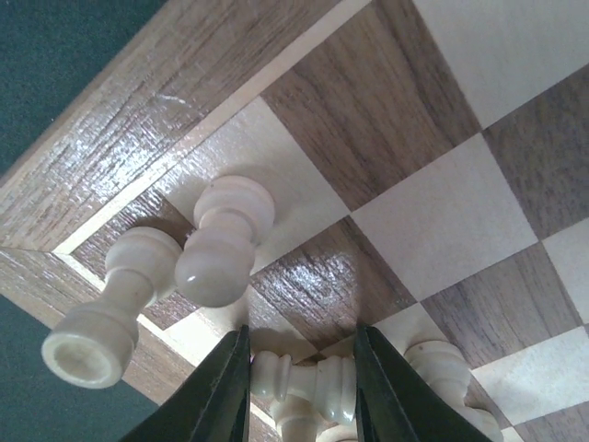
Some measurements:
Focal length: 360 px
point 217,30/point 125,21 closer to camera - Point 217,30.
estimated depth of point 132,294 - 0.068 m.
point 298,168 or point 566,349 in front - Point 298,168.
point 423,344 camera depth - 0.093 m.
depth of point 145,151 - 0.072 m.
